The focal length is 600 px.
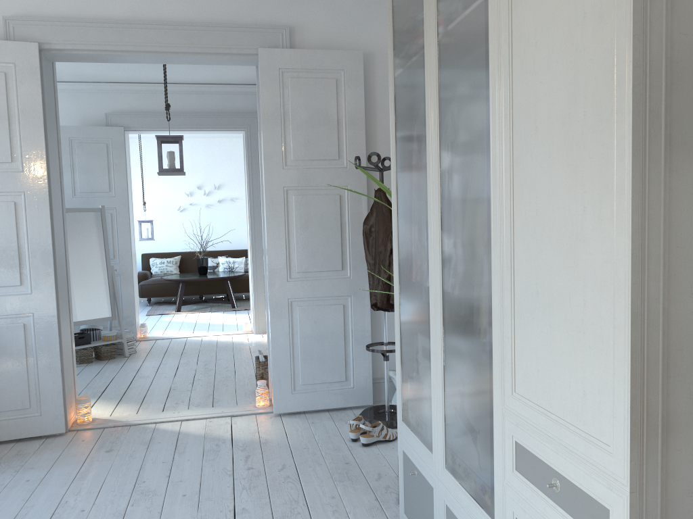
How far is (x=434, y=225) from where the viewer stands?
1908 millimetres

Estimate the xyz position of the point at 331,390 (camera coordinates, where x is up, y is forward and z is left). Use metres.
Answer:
(-0.80, 3.97, 0.10)

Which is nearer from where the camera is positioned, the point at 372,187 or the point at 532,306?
the point at 532,306

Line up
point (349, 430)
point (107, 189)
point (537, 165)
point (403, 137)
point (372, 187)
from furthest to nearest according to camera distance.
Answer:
point (107, 189), point (403, 137), point (372, 187), point (349, 430), point (537, 165)

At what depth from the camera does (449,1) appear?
4088 mm

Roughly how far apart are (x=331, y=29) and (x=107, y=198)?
362 cm

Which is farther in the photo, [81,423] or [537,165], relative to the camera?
[81,423]

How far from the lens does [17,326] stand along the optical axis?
3540mm

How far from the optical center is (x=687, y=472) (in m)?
1.04

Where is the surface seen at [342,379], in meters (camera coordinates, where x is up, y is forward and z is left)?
(-0.72, 3.98, 0.02)

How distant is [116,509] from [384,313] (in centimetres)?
183

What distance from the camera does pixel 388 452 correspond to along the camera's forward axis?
3248mm

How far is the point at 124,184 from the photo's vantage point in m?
6.47

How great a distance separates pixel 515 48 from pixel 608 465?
0.89 metres

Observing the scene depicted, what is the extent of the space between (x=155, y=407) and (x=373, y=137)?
2403mm

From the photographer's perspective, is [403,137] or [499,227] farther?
[403,137]

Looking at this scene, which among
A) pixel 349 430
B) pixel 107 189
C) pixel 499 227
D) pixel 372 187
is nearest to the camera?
pixel 499 227

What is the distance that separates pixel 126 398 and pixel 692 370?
4.16m

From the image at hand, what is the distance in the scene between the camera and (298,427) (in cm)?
370

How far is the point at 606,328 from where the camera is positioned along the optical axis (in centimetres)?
107

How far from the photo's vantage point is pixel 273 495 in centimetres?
277

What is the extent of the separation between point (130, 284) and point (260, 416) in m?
3.28

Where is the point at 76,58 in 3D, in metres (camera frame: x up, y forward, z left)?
(1.31, 3.71, 1.67)
